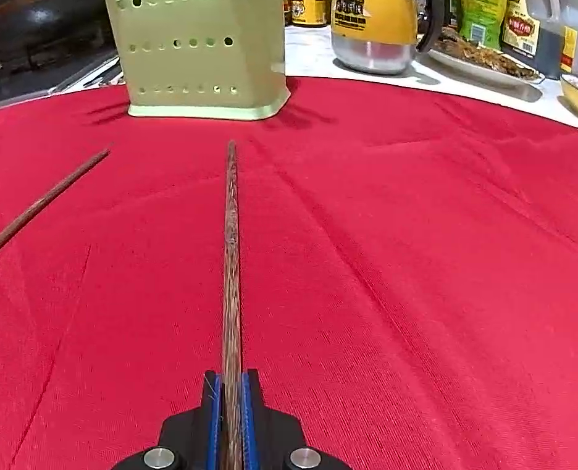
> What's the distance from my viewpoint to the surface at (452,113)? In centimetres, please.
32.8 cm
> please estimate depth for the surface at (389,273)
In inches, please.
6.7 in
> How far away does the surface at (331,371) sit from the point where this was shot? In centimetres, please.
13.3 cm
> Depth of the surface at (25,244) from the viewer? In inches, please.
7.3 in
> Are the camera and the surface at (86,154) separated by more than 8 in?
yep
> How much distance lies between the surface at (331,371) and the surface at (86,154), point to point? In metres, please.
0.245 m
